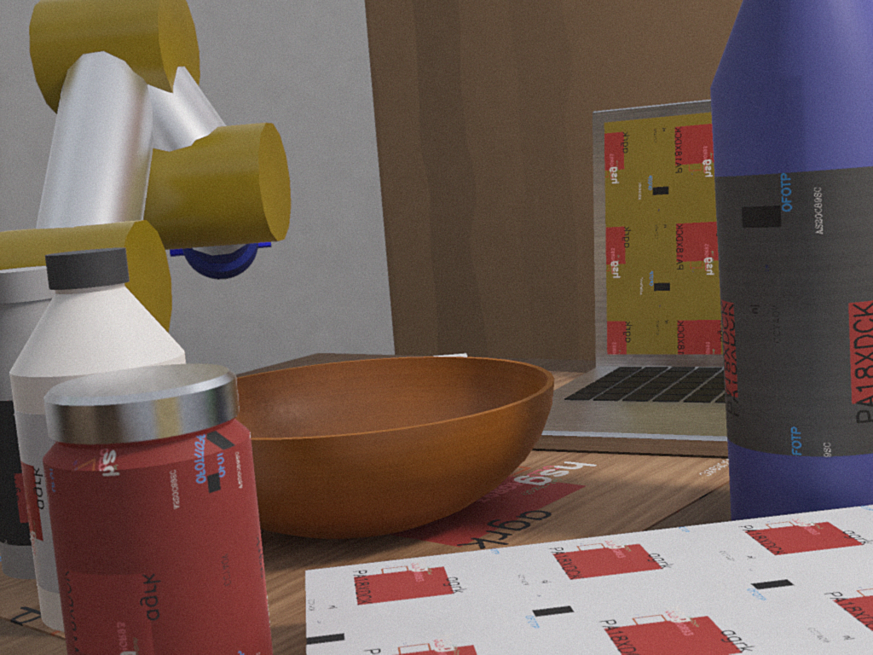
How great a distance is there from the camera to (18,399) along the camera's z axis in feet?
1.419

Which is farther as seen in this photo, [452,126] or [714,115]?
[452,126]

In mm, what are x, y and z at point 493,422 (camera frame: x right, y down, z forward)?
(24, 40, 486)

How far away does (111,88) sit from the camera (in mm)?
803

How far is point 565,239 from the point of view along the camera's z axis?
109.9 cm

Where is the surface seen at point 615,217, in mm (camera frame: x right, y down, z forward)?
(129, -80, 836)

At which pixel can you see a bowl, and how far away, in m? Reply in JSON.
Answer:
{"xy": [389, 461], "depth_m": 0.466}

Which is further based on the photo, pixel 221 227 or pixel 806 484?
pixel 221 227

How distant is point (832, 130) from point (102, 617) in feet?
1.002

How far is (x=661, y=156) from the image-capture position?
0.819 metres

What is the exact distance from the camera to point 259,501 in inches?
19.01

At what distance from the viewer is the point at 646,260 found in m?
0.825

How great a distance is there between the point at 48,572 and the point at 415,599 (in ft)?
0.495

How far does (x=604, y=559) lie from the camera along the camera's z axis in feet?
1.322

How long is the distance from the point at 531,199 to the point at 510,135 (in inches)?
2.59

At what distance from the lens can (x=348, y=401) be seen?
64.6cm

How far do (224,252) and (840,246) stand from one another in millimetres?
580

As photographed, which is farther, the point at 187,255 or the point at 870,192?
the point at 187,255
